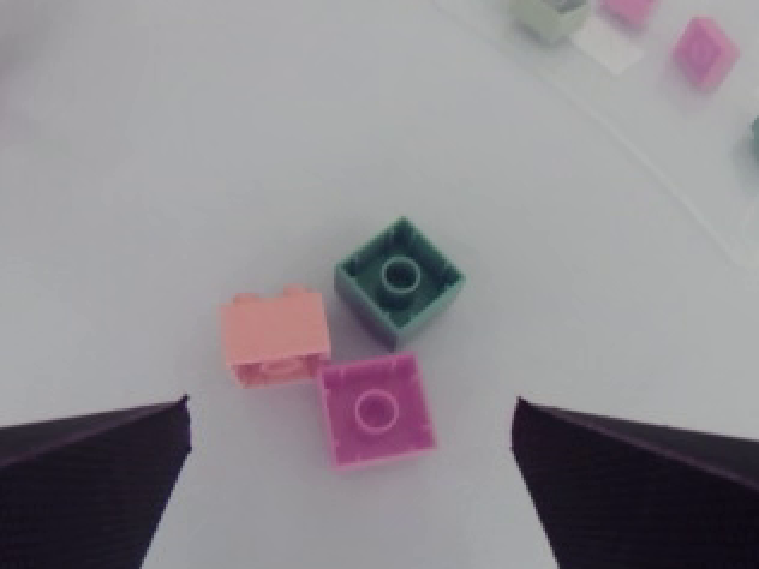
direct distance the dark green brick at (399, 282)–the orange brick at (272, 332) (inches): 2
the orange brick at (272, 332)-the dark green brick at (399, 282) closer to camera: orange brick
